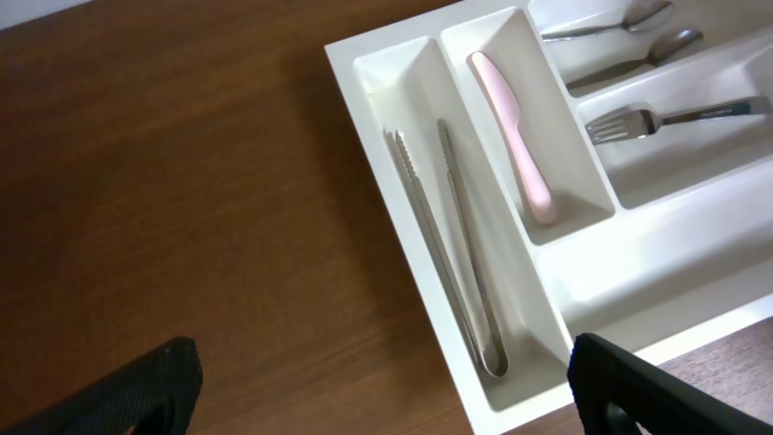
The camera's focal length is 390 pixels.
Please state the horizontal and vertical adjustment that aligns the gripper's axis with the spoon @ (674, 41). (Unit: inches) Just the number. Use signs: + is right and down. 11.0, -2.4
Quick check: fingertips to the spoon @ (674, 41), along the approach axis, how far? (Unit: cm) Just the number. 34.5
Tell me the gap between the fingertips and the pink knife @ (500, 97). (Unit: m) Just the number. 0.331
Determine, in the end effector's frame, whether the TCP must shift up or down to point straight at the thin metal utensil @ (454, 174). down
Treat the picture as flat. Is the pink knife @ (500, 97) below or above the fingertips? Above.
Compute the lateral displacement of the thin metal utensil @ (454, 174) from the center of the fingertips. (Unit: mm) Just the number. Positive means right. 61
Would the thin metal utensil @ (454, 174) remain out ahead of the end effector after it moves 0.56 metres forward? No.
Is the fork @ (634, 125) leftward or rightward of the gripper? right
